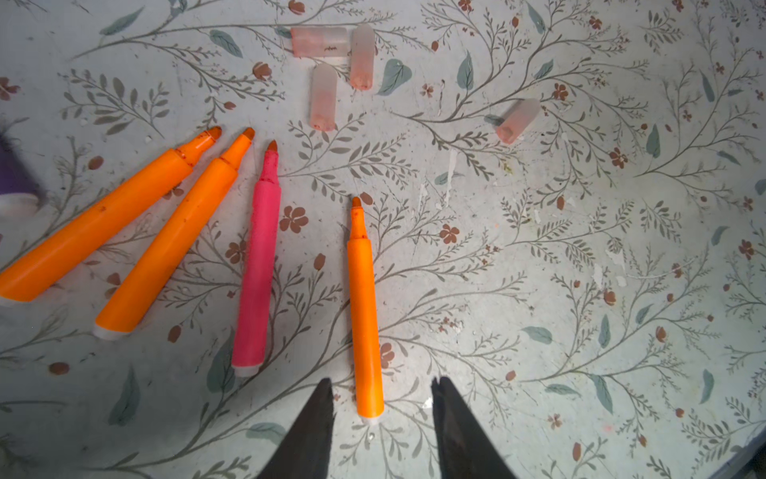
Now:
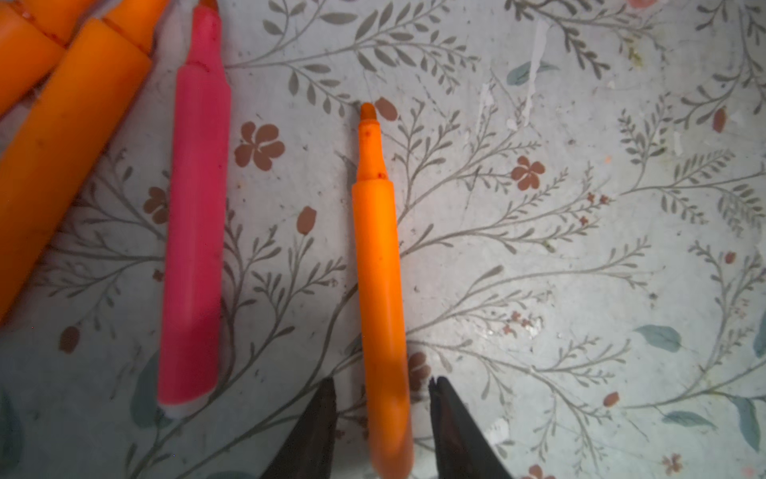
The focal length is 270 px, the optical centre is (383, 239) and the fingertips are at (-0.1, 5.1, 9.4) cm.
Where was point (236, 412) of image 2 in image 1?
[272, 382]
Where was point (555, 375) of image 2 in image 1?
[473, 358]
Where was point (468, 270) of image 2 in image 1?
[416, 291]
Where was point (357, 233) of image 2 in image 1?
[350, 269]
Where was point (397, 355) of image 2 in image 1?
[374, 345]
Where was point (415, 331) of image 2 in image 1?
[384, 330]
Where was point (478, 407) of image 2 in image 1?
[425, 380]
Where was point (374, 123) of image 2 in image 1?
[360, 208]
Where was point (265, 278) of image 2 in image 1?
[294, 296]
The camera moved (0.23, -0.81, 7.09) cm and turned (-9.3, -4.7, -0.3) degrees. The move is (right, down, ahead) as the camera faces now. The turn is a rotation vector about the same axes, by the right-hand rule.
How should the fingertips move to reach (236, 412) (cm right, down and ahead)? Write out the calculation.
Same point in image 1: (272, 382)
Lens distortion: small
Corrected for the turn = (272, 382) rotated by (9.3, 4.7, 0.3) degrees = (303, 326)
Shift in y = 326 - 412 = -86 px
Pixels from centre = 326 - 239 = 87 px
Depth = (focal length * move down - pixels from centre * move ahead) / shift = (270 * (-0.81) - 87 * 7.09) / (-86) = (-218.7 - 616.83) / (-86) = -835.53 / (-86) = 9.7 cm
Right of the camera ≈ -5.3 cm
Down from the camera ≈ 5.9 cm
From the fingertips = (right, down, depth) - fingertips = (-5.3, 5.9, 9.7) - (-0.1, 5.1, 9.4) = (-5.2, 0.8, 0.3) cm
Between the fingers? no
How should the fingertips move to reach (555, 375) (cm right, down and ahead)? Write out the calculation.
Same point in image 1: (473, 358)
Lens distortion: small
Corrected for the turn = (473, 358) rotated by (9.3, 4.7, 0.3) degrees = (492, 312)
Shift in x = 492 - 555 = -63 px
Pixels from centre = 492 - 383 = 109 px
Depth = (focal length * move right - pixels from centre * move ahead) / shift = (270 * 0.23 - 109 * 7.09) / (-63) = (62.1 - 772.81) / (-63) = -710.71 / (-63) = 11.3 cm
Right of the camera ≈ 7.2 cm
Down from the camera ≈ 5.3 cm
From the fingertips = (right, down, depth) - fingertips = (7.2, 5.3, 11.3) - (-0.1, 5.1, 9.4) = (7.3, 0.2, 1.9) cm
Between the fingers? no
